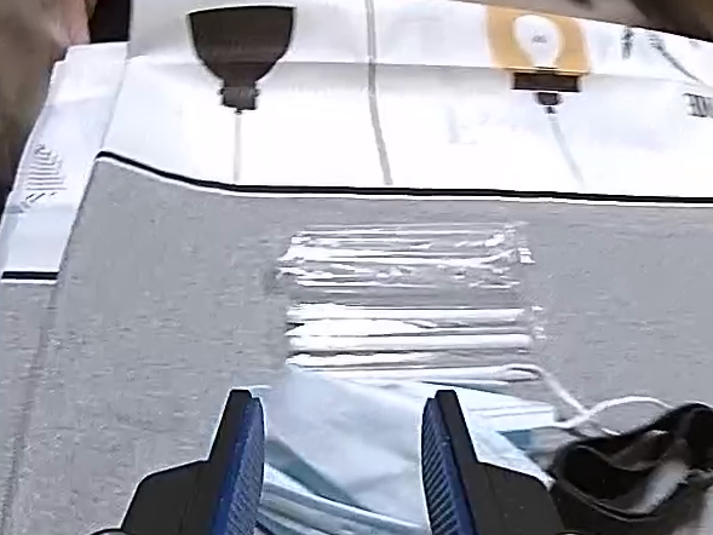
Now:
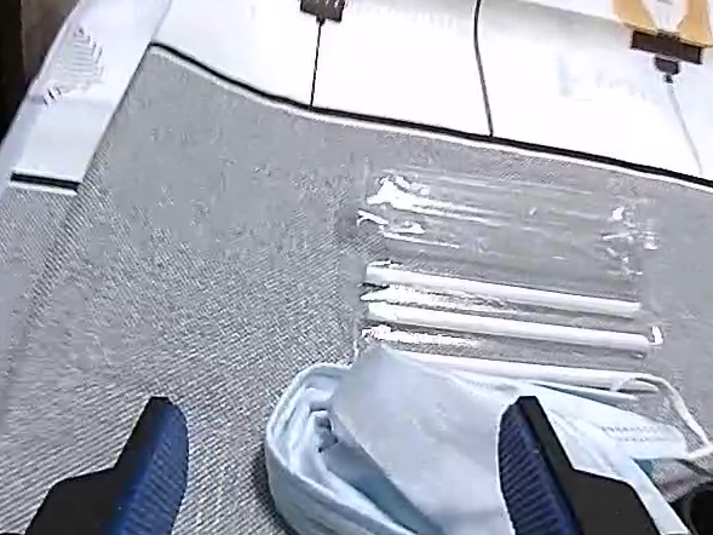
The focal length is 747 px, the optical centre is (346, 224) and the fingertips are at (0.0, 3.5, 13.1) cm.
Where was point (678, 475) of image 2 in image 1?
[558, 441]
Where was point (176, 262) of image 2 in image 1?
[138, 324]
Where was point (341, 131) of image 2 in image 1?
[261, 203]
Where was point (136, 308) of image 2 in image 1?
[111, 362]
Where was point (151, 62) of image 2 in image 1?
[101, 168]
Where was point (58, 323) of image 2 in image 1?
[54, 381]
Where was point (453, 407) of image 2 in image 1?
[359, 407]
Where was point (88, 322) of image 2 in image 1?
[76, 377]
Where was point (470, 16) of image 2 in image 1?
[366, 85]
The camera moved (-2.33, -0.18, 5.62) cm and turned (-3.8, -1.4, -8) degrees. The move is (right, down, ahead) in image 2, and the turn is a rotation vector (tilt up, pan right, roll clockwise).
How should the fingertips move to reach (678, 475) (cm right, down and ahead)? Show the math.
In image 1: (558, 441)
Lens distortion: too large to triangulate
Depth by eye ≈ 16.7 cm
Right of the camera ≈ 8.4 cm
Down from the camera ≈ 6.3 cm
Offset = (right, down, depth) − fingertips = (8.4, 6.3, 16.7) − (0.0, 3.5, 13.1) = (8.4, 2.8, 3.6) cm
Between the fingers? no
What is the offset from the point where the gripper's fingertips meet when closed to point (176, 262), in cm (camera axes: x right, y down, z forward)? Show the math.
In image 1: (138, 324)
Lens distortion: too large to triangulate
Depth by eye ≈ 19.7 cm
Right of the camera = (x − centre x) × depth / focal length = (176 − 346) × 19.7 / 747 = -4.5 cm
Down from the camera = (y − centre y) × depth / focal length = (262 − 224) × 19.7 / 747 = 1.0 cm
Offset = (right, down, depth) − fingertips = (-4.5, 1.0, 19.7) − (0.0, 3.5, 13.1) = (-4.5, -2.5, 6.6) cm
Between the fingers? no
